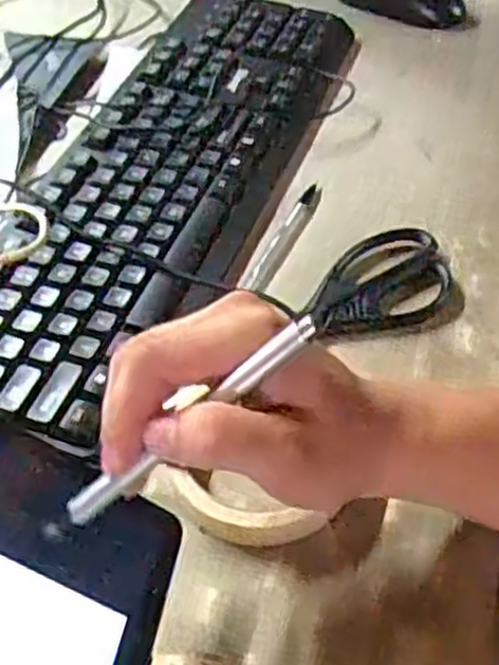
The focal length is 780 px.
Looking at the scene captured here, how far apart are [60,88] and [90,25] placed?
0.110m

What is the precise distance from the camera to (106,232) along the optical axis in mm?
470

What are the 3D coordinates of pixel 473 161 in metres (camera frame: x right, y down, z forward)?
(0.161, -0.123, 0.558)

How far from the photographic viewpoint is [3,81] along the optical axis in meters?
0.599

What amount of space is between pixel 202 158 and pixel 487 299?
0.675ft

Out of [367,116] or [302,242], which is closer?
[302,242]

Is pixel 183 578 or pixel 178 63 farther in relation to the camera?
pixel 178 63

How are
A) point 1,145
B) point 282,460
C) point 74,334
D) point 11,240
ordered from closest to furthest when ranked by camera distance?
point 282,460, point 74,334, point 11,240, point 1,145

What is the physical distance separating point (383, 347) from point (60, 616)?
22.7 centimetres

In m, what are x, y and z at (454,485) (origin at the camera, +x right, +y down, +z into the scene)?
(0.083, 0.062, 0.317)

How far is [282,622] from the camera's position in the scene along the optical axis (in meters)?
0.334

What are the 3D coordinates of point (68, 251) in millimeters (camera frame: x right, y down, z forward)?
(-108, -48, 462)

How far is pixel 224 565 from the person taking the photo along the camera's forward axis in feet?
1.166

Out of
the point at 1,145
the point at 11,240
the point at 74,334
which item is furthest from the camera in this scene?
the point at 1,145

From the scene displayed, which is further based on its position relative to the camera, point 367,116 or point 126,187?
point 367,116

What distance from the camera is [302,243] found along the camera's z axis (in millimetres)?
500

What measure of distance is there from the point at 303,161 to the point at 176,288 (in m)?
0.162

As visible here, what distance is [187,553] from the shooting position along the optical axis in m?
0.359

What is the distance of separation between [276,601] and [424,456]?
0.097 m

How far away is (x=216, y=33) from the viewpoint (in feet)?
2.018

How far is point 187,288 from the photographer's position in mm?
438

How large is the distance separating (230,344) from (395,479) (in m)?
0.095

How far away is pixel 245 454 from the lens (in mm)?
248
